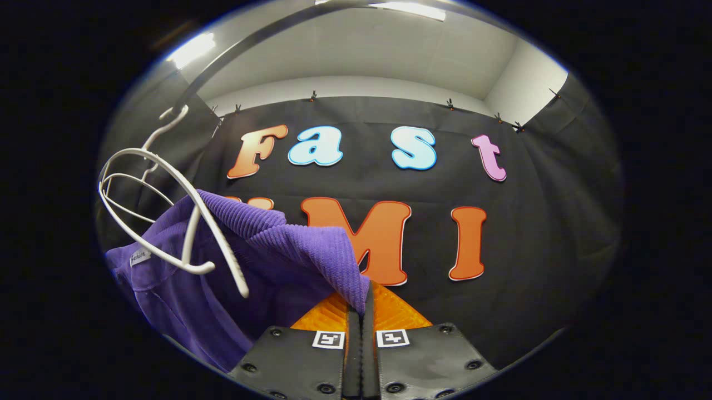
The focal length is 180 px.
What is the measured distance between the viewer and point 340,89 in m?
1.508

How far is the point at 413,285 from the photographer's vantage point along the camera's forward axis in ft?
1.655

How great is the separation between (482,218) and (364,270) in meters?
0.494

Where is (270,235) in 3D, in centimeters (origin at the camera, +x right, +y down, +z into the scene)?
(-6.8, 2.7, 12.4)

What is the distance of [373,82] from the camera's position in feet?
5.183

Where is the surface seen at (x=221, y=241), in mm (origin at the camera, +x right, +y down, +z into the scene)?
(-114, 35, 113)

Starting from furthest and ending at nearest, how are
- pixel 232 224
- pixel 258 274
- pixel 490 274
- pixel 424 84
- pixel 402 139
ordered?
pixel 424 84
pixel 402 139
pixel 490 274
pixel 258 274
pixel 232 224

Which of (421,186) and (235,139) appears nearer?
(421,186)

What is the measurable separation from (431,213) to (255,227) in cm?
56.5

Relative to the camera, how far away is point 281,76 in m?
1.486

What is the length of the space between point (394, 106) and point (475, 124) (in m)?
0.480

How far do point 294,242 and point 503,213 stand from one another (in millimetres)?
800

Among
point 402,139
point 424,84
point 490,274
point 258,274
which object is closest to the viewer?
point 258,274

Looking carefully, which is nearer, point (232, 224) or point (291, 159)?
point (232, 224)

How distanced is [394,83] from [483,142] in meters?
1.528

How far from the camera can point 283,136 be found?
72.9 cm

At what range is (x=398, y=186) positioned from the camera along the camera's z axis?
610mm

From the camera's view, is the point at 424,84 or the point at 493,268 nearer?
the point at 493,268

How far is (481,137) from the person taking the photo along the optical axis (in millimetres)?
708

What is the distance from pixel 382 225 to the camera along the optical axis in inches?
22.23

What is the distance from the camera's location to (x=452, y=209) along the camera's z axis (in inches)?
22.95

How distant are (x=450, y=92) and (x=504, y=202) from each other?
195.1 centimetres

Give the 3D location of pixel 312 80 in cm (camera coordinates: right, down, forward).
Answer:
(-52.8, -161.9, 154.3)
